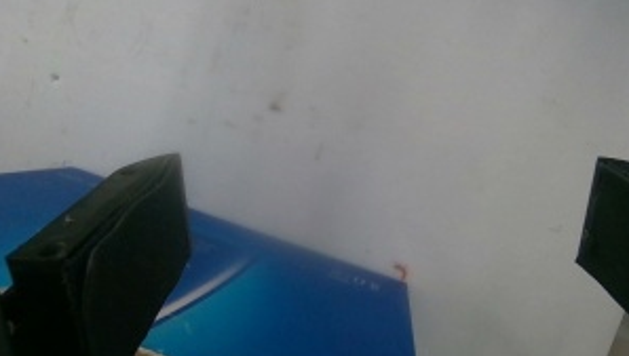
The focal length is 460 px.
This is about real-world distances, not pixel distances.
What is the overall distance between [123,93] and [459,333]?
27.6cm

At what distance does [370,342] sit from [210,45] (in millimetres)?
209

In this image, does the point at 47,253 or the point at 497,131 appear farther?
the point at 497,131

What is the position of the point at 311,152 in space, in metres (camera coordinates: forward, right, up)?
(0.299, -0.002, 0.017)

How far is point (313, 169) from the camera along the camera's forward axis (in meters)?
0.30

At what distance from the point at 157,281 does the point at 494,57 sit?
255 mm

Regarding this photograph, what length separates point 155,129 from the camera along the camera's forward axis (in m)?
0.31

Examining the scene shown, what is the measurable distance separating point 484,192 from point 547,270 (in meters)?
0.07

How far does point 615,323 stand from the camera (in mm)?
287

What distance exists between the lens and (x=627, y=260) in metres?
0.08

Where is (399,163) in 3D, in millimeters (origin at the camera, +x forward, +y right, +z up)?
(292, 55, 10)

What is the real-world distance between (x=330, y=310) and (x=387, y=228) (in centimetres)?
8.7

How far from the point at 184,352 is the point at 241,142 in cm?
16.4

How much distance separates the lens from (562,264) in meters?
0.29

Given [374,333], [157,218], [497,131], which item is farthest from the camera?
[497,131]

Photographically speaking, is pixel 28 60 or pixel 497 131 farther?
pixel 28 60

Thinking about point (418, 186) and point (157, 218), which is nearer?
point (157, 218)

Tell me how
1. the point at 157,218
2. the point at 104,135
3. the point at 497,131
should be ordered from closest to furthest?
the point at 157,218, the point at 497,131, the point at 104,135

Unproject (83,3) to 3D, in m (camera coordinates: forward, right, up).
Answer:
(0.309, -0.155, 0.118)

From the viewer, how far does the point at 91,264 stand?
0.214 feet

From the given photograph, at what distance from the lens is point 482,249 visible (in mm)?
292

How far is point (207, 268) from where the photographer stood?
0.23m

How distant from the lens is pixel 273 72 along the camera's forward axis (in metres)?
0.30
